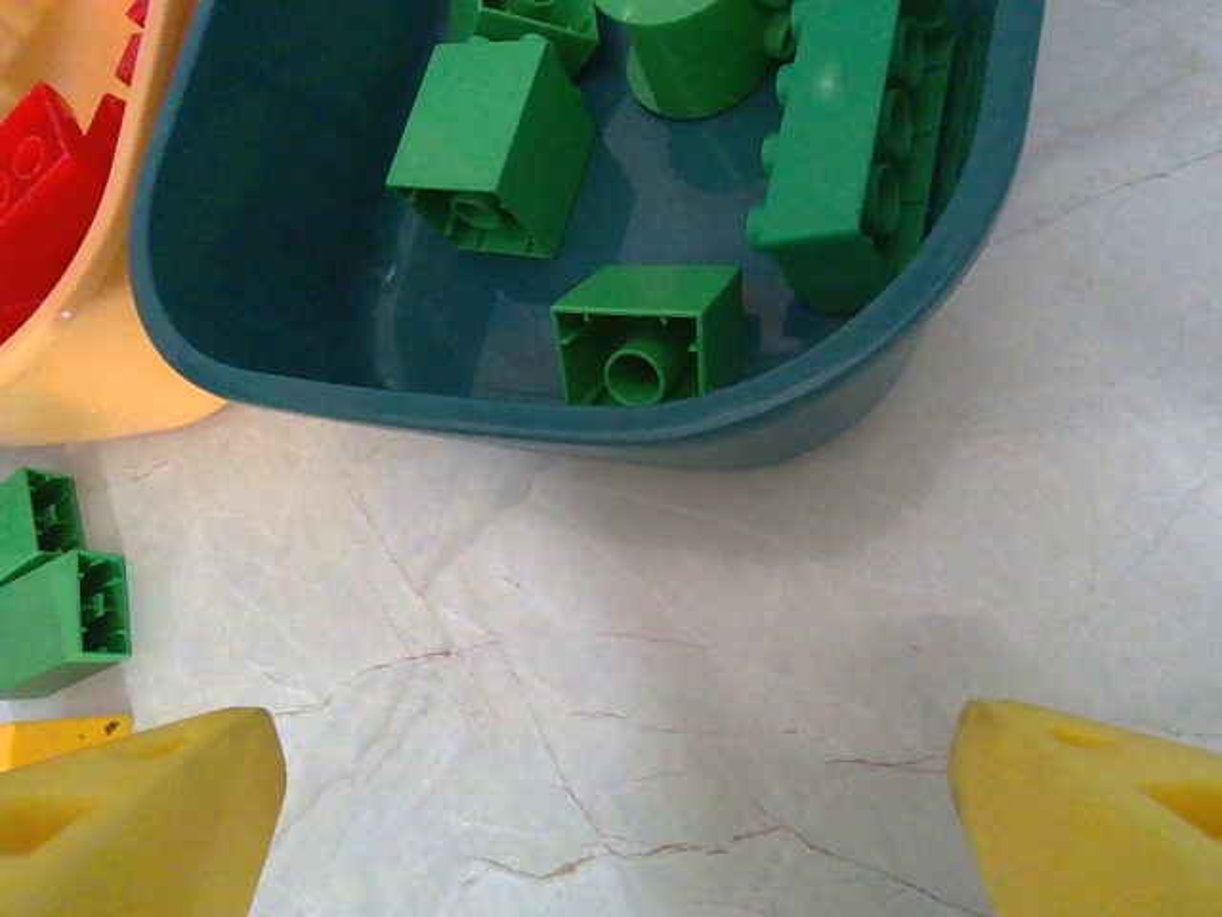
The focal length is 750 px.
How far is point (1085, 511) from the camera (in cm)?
13.5
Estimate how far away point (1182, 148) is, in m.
0.144
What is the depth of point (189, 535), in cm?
21.6
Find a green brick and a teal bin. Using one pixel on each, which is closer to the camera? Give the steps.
Green brick: at (646, 333), depth ≈ 15.1 cm
Teal bin: at (294, 287), depth ≈ 18.7 cm
Comparison: 15.1 < 18.7
Answer: green brick
